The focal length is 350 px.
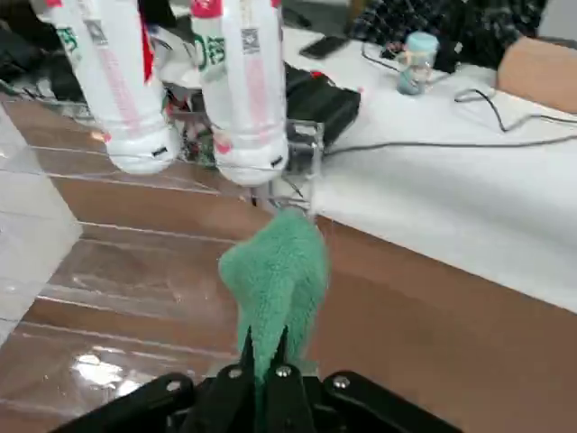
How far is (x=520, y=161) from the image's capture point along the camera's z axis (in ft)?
2.076

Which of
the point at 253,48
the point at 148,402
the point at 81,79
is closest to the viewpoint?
the point at 148,402

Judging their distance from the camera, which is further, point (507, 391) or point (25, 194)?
point (25, 194)

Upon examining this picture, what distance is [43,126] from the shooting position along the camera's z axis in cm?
37.5

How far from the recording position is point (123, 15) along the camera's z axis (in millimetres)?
233

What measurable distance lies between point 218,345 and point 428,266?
0.294 m

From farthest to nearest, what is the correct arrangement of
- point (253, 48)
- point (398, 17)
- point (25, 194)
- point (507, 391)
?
point (398, 17) > point (25, 194) > point (507, 391) > point (253, 48)

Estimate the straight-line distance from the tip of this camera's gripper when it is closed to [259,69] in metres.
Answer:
0.174

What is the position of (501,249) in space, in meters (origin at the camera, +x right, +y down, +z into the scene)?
(0.303, 0.045, 0.495)

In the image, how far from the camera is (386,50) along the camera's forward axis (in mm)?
947

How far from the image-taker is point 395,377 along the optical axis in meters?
0.378

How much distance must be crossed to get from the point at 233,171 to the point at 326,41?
0.862 meters

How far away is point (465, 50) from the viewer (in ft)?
2.991

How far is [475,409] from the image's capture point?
0.357m

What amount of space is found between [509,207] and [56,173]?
0.612m

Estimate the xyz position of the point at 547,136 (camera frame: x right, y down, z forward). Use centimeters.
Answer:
(50.9, -16.1, 68.3)

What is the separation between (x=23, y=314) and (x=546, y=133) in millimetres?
927

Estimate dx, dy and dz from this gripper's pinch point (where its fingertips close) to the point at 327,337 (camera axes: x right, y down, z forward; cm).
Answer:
(5.3, 8.6, 25.3)

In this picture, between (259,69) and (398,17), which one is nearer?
(259,69)

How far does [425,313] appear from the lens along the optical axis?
43.0cm

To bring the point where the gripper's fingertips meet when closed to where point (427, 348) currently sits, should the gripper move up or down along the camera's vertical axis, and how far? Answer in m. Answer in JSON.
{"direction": "down", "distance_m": 0.096}

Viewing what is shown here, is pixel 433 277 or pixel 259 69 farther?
pixel 433 277

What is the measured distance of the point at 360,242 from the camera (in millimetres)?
505

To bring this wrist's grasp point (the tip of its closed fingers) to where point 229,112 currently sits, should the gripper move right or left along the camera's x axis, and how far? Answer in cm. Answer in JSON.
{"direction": "left", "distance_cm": 3.5}

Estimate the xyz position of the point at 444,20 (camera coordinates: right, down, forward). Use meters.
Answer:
(0.410, -0.523, 0.914)

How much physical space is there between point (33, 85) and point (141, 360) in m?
0.764

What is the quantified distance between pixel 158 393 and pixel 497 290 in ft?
1.548
